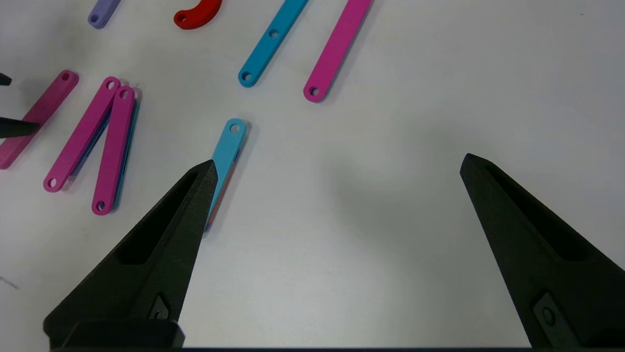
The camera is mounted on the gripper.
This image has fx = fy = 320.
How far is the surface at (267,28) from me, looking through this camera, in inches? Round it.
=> 12 in
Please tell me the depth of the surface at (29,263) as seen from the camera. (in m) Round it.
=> 0.31 m
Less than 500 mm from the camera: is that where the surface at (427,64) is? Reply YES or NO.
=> YES
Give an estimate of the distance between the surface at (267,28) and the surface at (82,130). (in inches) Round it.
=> 8 in
